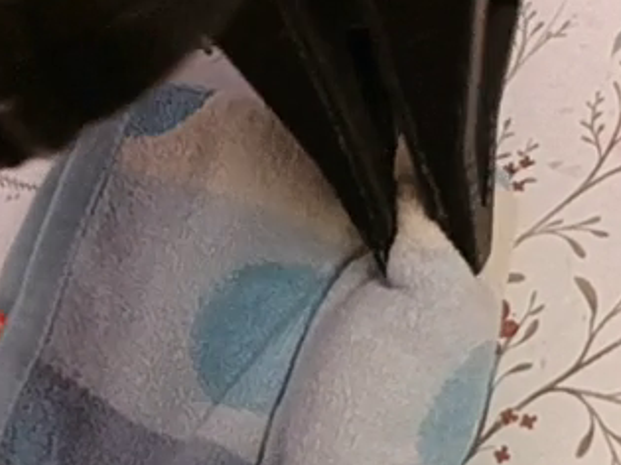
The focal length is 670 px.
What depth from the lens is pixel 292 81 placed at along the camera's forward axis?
0.403 ft

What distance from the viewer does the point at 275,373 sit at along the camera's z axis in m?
0.154

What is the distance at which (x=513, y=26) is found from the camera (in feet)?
0.477

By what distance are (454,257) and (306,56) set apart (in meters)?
0.052

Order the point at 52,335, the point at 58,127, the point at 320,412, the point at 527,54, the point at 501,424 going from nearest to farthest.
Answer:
the point at 58,127 → the point at 320,412 → the point at 501,424 → the point at 52,335 → the point at 527,54

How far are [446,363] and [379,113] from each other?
51mm

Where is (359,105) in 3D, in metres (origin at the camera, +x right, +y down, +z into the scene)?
(0.009, -0.024, 0.127)

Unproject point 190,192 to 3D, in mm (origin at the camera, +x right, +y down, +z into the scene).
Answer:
(-32, -11, 179)

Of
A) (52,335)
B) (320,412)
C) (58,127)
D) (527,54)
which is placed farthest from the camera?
(527,54)

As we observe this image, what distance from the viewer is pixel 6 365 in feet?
0.588

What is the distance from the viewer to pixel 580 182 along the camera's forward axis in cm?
17.8

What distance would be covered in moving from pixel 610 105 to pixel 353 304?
110 millimetres

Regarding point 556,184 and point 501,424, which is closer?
point 501,424

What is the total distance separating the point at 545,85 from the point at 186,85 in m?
0.110

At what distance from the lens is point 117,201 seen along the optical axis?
0.609ft

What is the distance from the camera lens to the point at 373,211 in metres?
0.137

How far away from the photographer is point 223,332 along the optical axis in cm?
16.3

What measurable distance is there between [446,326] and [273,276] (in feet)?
0.166

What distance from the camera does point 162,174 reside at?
18.3 cm

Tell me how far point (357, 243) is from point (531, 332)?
0.163ft

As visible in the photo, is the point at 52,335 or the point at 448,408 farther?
the point at 52,335

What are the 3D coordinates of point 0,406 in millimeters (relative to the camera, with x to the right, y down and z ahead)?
(-89, 48, 174)
